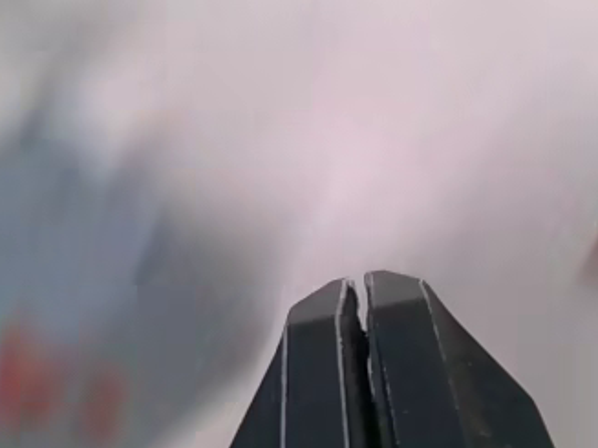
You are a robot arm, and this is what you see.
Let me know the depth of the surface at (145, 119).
225 mm
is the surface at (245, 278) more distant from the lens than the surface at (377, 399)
yes
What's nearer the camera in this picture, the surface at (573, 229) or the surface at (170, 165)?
the surface at (573, 229)
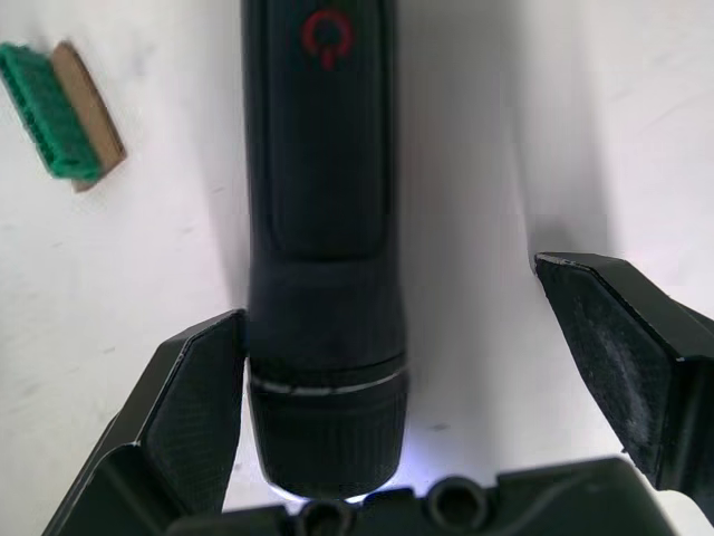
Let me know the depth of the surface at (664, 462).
65 mm
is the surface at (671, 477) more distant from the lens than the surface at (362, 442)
no
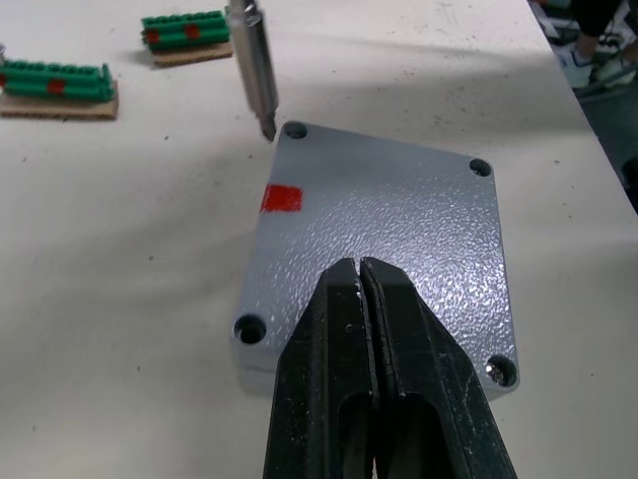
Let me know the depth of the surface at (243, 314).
96 mm
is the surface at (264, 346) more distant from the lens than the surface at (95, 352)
no
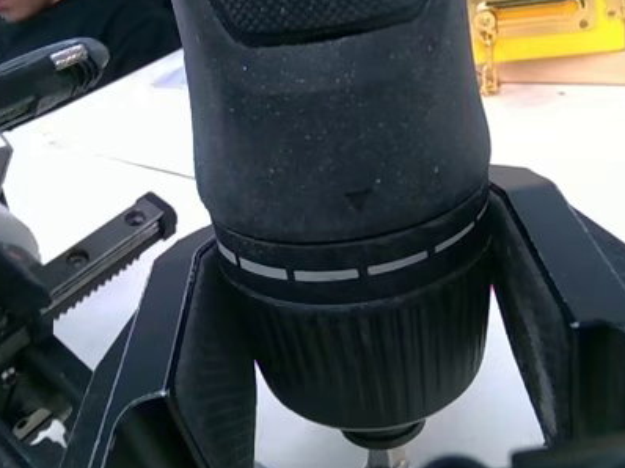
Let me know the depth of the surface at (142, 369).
65 mm
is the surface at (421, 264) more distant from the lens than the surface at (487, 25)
no
